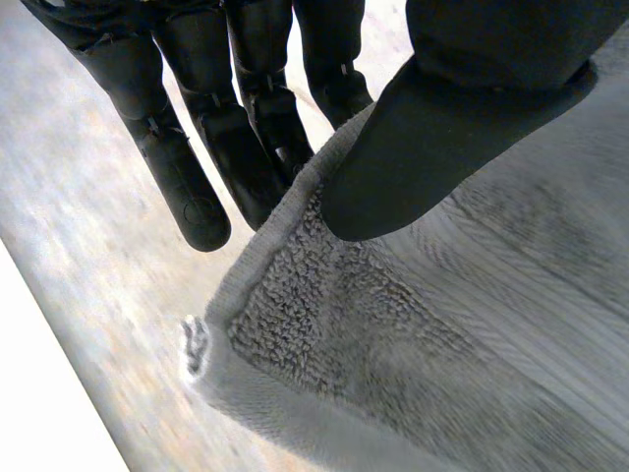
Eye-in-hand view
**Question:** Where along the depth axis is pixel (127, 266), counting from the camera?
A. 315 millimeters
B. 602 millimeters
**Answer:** B

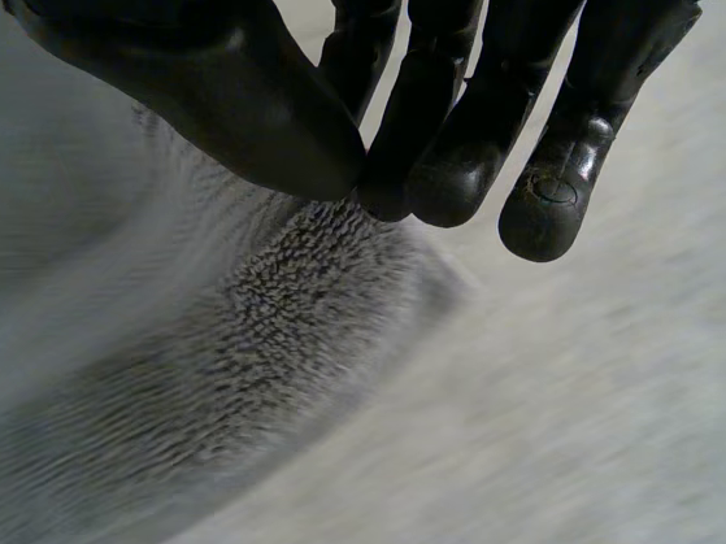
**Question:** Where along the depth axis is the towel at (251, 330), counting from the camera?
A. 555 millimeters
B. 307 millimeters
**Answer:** A

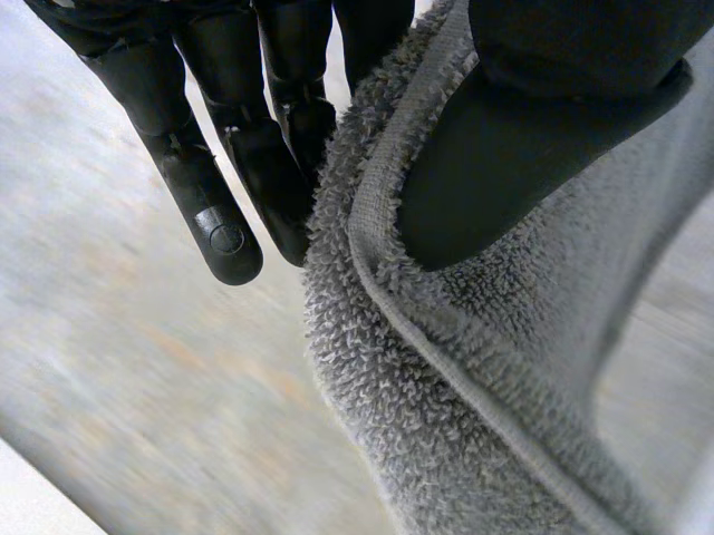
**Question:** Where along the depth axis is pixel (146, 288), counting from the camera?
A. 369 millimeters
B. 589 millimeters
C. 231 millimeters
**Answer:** B

